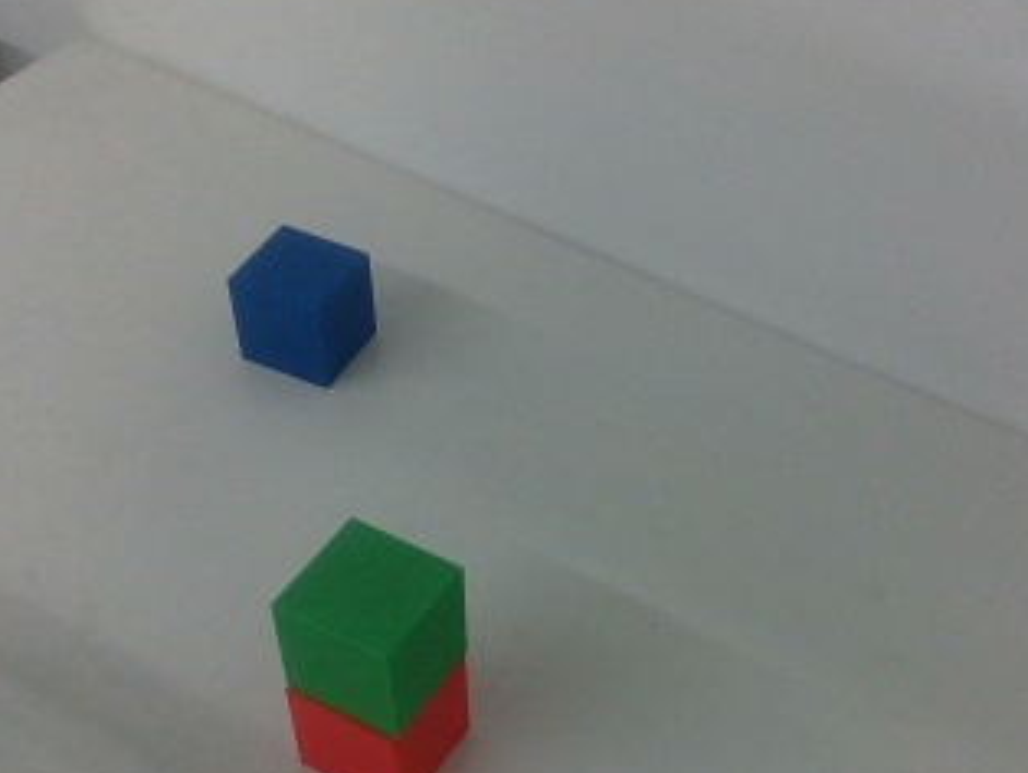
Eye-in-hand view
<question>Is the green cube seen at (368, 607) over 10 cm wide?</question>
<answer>Nope.</answer>
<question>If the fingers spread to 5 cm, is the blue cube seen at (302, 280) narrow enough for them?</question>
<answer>Nope.</answer>
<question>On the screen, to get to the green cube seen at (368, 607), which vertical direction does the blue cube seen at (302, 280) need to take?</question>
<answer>down</answer>
